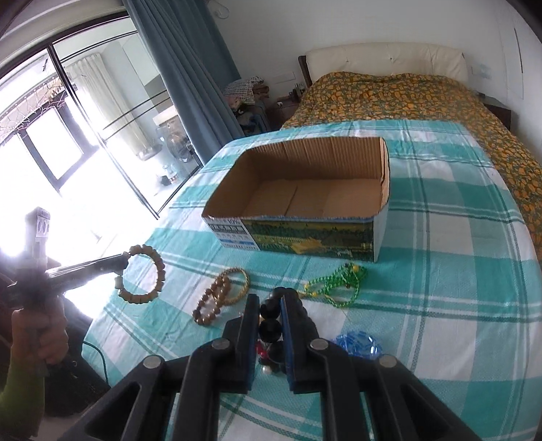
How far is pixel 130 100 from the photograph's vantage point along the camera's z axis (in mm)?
2375

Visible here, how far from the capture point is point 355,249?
277mm

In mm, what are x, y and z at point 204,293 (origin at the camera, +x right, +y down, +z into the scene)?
(-105, 115, 331)

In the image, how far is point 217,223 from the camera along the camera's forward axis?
355 mm

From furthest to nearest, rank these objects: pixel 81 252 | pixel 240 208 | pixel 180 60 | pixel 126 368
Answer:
pixel 81 252 → pixel 180 60 → pixel 240 208 → pixel 126 368

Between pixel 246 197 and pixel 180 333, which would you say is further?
pixel 246 197

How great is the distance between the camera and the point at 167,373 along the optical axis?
2.23 inches

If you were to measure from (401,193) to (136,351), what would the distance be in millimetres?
555

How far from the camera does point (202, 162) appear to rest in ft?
6.34

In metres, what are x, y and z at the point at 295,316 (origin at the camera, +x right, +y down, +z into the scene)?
(0.011, 0.042, 0.091)

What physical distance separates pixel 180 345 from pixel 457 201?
1.702 ft

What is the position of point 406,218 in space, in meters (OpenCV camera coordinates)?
(0.216, -0.008, 0.310)

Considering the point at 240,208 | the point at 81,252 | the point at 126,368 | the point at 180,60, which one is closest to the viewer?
the point at 126,368

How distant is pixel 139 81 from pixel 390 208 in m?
3.19

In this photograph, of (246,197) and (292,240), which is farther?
(246,197)

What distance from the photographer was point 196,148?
183.7 cm

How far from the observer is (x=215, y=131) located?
1.82 metres

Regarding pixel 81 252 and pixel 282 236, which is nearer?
pixel 282 236

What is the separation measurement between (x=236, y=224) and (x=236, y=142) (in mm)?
601

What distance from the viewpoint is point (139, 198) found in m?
1.60

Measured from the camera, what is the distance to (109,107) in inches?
86.38

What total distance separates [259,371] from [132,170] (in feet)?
10.47

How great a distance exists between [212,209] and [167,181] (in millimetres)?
2958
